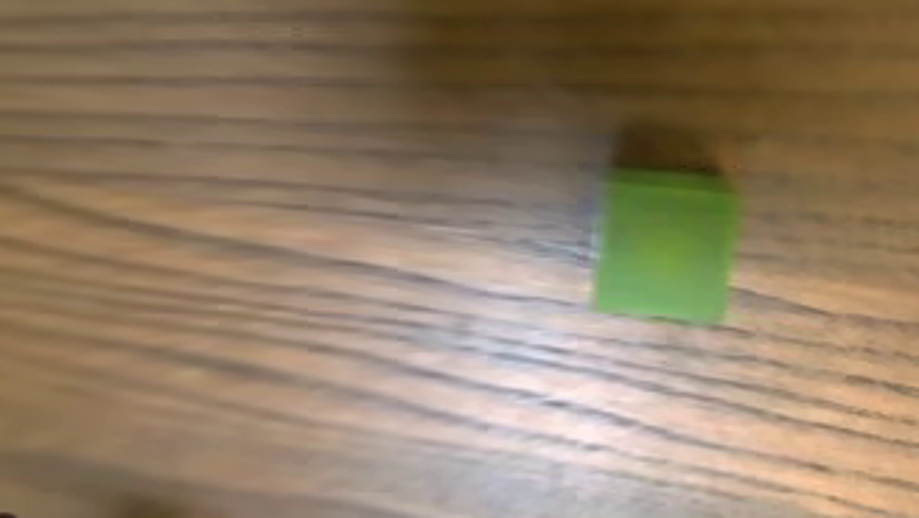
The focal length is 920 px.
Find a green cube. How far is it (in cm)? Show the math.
Pixel: (671, 208)
Endpoints: (659, 318), (675, 170)
Size in the image = sqrt((675 - 659)^2 + (318 - 170)^2) = 149 px
True size: about 3.3 cm
Depth = focal length * true size / size in the image = 920 * 3.3 / 149 = 20.4 cm
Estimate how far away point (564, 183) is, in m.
0.227
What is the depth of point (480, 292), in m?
0.236
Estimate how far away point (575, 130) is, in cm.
22.4
